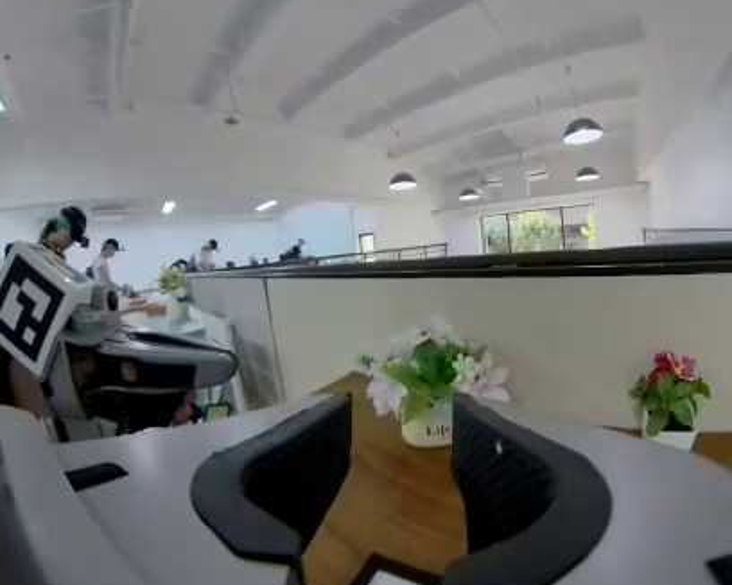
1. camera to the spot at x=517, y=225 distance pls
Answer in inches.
I'd estimate 189.5 inches.
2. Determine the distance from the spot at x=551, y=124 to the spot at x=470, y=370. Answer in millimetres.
Straight line: 5652 millimetres.
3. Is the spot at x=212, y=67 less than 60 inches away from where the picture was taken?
No.
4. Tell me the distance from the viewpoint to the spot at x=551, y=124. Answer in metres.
I'd say 3.698 metres.
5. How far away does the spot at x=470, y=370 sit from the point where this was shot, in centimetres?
33.7 centimetres or so.
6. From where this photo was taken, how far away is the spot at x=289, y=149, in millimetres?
It's 4387 millimetres away.
